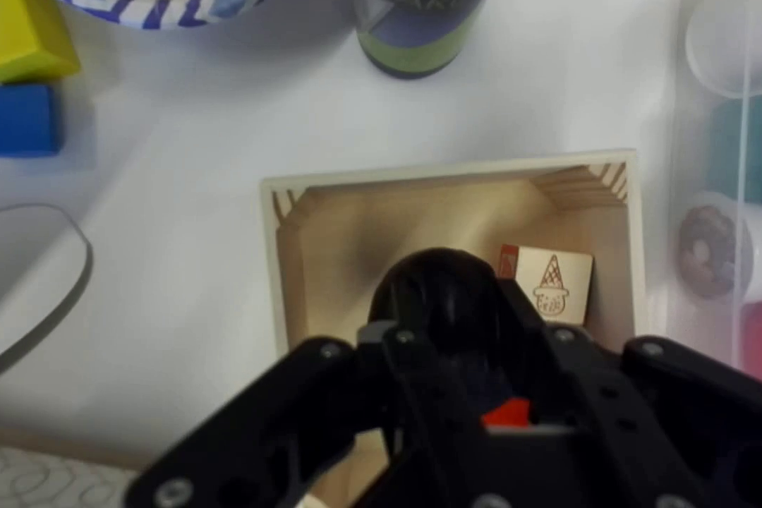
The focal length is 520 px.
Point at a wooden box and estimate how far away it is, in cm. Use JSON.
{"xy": [349, 221], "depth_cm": 24.0}
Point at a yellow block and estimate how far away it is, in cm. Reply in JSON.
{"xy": [26, 51], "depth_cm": 20.9}
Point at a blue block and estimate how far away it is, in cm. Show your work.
Pixel: (13, 124)
Edge pixels: (12, 85), (15, 157)
Span in the image = sqrt((15 - 12)^2 + (157 - 85)^2) = 72 px
Actual span ≈ 3.0 cm
Distance from the camera = focal length * actual span / span in the image = 520 * 3.0 / 72 = 21.7 cm
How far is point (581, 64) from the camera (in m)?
0.237
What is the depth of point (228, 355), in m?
0.246
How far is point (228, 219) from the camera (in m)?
0.242
